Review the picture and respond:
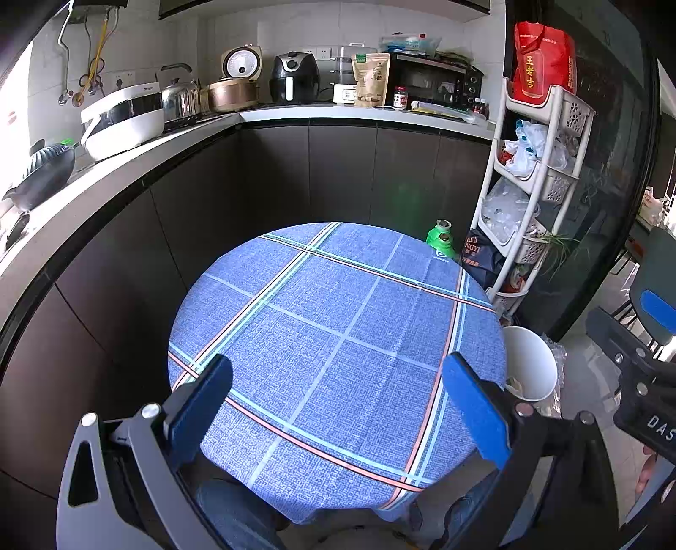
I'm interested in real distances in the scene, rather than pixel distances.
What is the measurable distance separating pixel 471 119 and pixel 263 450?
149.6cm

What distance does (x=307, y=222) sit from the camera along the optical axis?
1.32 m

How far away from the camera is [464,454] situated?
0.24 meters

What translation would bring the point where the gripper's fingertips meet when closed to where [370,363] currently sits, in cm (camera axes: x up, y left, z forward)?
(-7.9, -4.4, 21.6)

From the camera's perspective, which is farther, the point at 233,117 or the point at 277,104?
the point at 277,104

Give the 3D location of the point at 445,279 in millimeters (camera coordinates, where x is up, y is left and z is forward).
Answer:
(2, -209, 480)

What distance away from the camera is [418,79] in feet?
3.51

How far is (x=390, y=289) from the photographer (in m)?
0.46

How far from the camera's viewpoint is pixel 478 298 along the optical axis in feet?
1.45

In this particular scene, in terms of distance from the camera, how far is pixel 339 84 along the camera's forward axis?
108.1 cm

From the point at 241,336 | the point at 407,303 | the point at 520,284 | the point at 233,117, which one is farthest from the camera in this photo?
the point at 520,284

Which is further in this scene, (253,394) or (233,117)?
(233,117)

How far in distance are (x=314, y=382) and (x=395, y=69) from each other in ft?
4.51

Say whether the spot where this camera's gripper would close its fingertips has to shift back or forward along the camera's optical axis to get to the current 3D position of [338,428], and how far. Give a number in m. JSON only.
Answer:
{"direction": "forward", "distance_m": 0.145}

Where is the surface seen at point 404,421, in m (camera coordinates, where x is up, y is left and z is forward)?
(-0.173, -0.081, 0.281)

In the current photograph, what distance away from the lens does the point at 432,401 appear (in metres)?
0.30

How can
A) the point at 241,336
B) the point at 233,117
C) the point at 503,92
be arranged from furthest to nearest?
the point at 233,117, the point at 503,92, the point at 241,336

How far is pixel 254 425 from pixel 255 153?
1153 millimetres

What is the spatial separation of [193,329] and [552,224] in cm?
123.5

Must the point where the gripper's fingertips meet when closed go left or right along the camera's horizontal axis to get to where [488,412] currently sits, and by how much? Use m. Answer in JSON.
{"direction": "right", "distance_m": 0.052}

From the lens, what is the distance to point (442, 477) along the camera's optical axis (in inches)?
8.81

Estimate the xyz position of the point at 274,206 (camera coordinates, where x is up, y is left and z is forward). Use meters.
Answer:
(0.376, 0.325, 1.253)

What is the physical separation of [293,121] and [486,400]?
122.3 cm

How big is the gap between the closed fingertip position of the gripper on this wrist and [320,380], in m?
0.22

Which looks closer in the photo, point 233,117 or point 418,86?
point 233,117

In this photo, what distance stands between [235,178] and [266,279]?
77.9 centimetres

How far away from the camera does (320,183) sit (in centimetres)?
118.8
